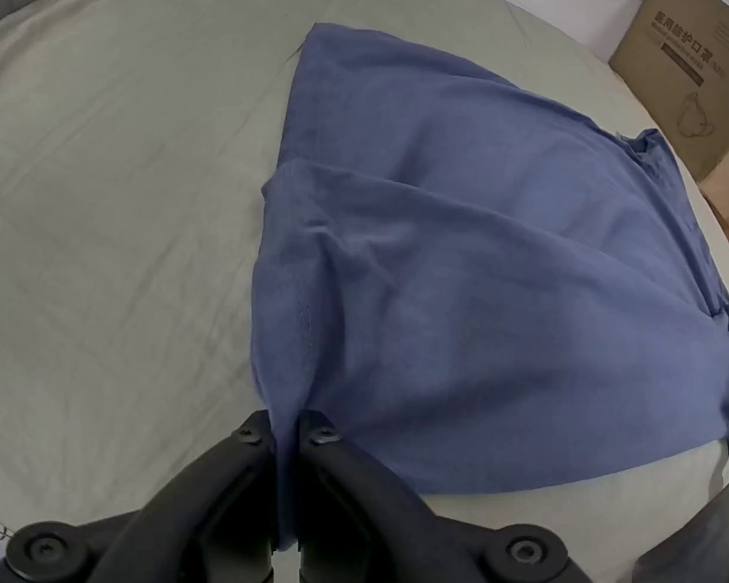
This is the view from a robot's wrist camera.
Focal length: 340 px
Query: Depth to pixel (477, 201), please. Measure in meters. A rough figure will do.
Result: 0.20
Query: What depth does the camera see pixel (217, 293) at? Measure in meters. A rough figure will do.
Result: 0.13
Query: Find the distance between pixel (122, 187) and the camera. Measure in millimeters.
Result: 132
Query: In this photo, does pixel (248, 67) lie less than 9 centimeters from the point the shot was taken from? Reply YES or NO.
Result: NO
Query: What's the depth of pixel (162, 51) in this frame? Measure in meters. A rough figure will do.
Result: 0.19
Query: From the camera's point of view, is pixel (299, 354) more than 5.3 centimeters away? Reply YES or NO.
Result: YES
